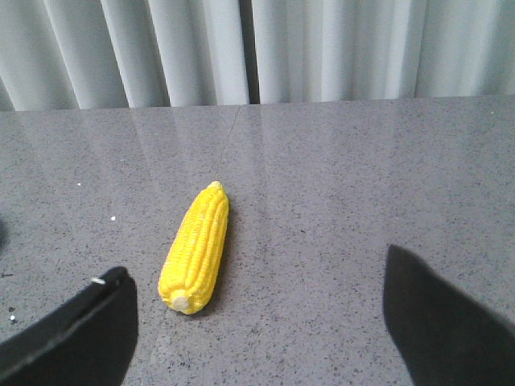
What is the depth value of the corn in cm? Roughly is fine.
36 centimetres

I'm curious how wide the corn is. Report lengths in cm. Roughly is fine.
5 centimetres

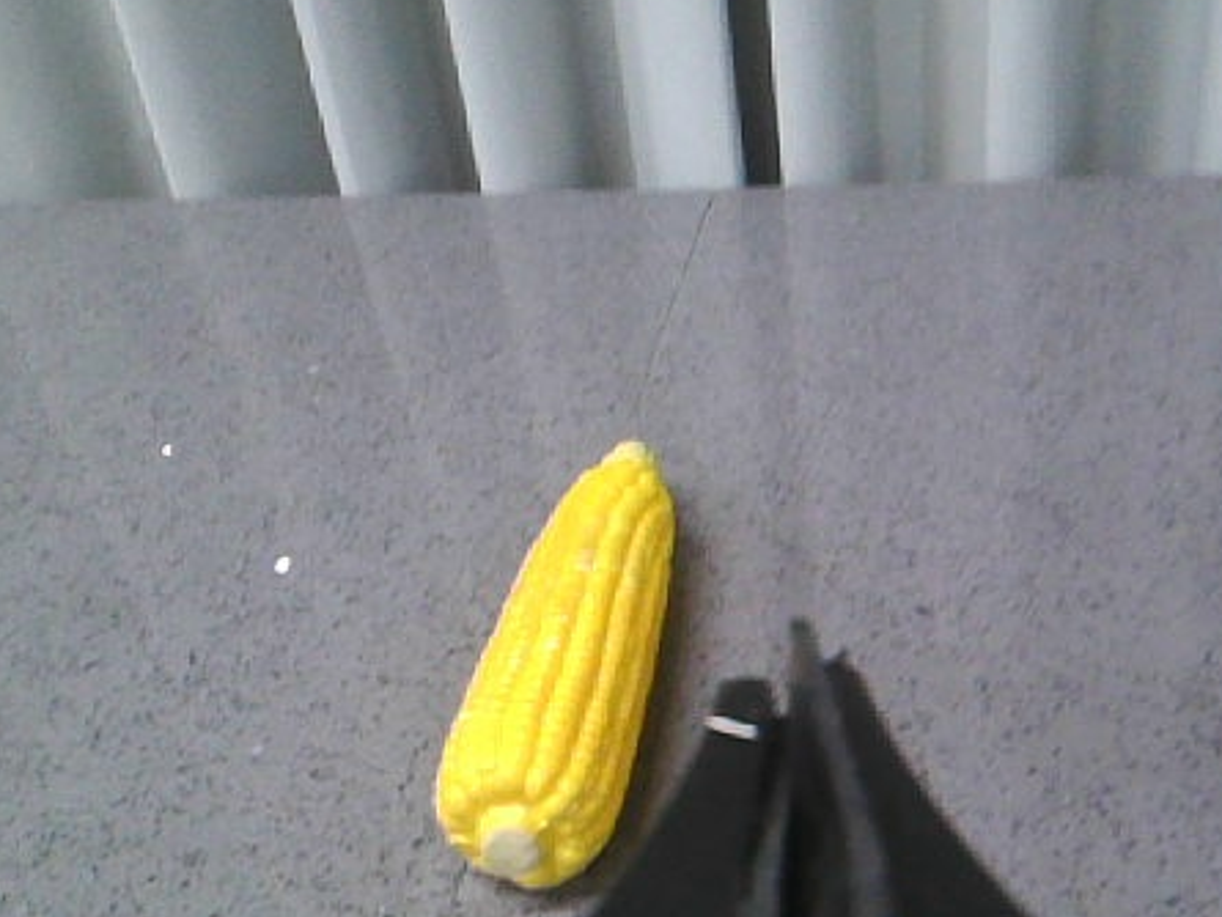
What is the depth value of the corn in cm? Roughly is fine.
37 centimetres

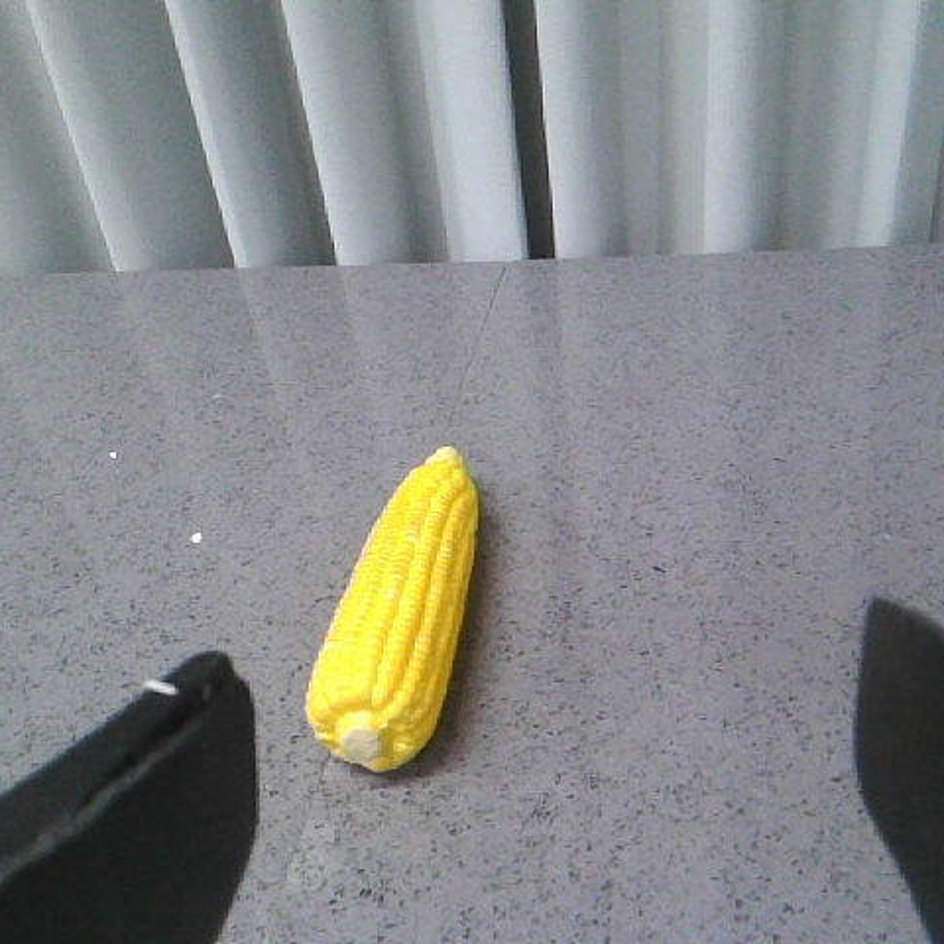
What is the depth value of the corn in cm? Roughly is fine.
36 centimetres

